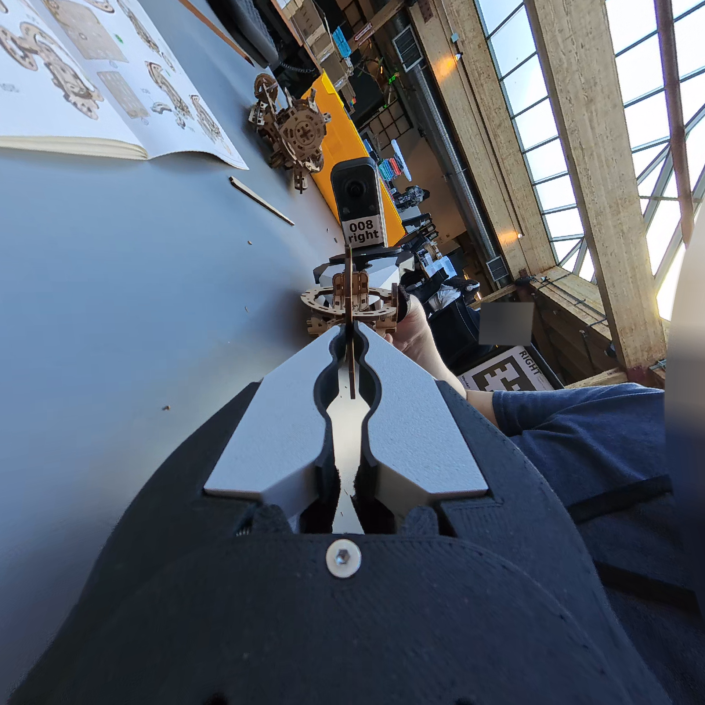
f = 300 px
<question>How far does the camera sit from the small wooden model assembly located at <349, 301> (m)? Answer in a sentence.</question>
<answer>The z-distance from the camera to the small wooden model assembly located at <349, 301> is 0.137m.</answer>
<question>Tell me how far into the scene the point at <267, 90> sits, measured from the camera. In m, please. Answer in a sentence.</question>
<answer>The point at <267, 90> has a depth from the camera of 0.364m.</answer>
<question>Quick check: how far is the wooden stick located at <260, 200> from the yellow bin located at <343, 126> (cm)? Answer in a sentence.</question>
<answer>Measured point to point, the wooden stick located at <260, 200> and the yellow bin located at <343, 126> are 31.5cm apart.</answer>
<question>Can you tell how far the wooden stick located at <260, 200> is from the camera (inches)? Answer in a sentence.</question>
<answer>The wooden stick located at <260, 200> sits 11.3in from the camera.</answer>
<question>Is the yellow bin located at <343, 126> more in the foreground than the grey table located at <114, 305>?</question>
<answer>No.</answer>
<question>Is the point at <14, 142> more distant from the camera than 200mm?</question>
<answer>No.</answer>
